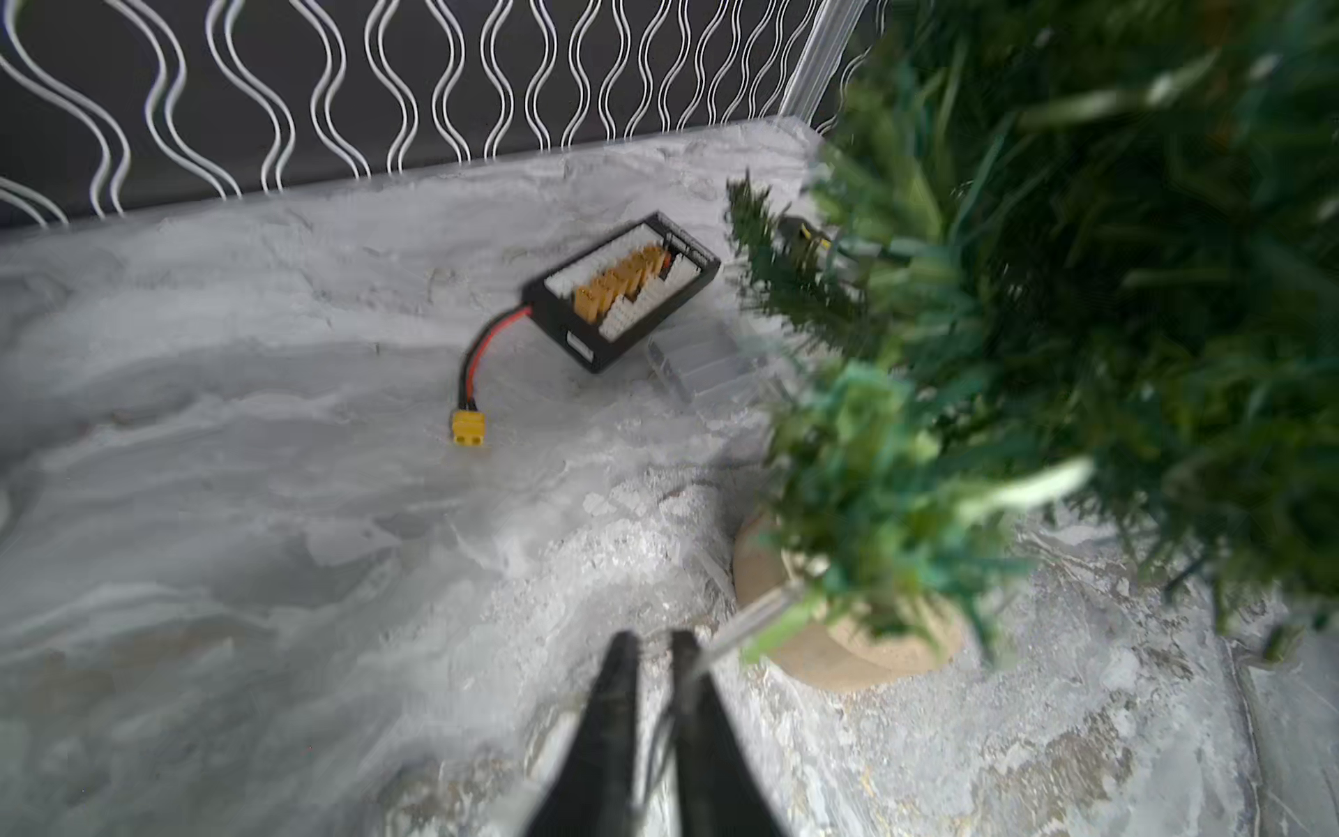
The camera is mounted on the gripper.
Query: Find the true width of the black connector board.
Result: 2.9 inches
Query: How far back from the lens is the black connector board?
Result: 11.3 inches
